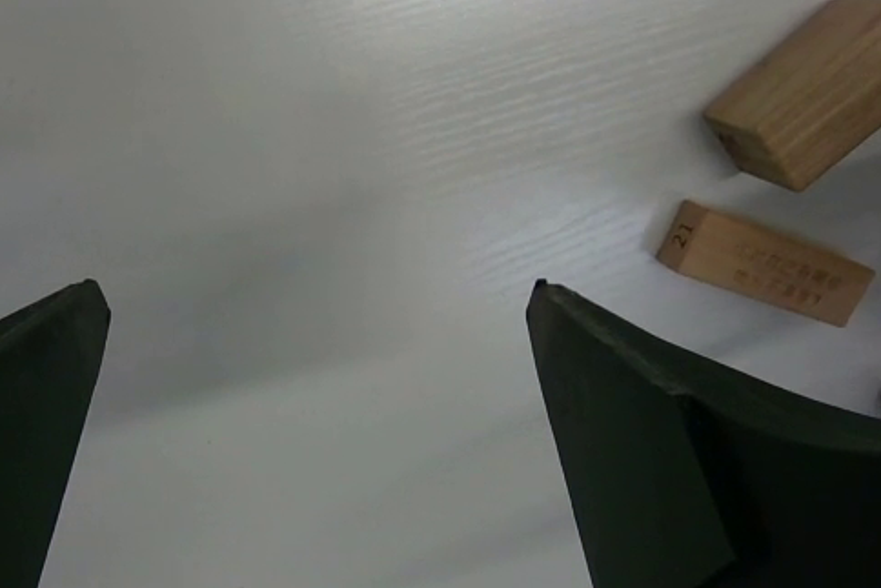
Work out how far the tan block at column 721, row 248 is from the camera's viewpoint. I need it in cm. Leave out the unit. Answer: 24.7
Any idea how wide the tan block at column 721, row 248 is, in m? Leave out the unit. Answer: 0.025
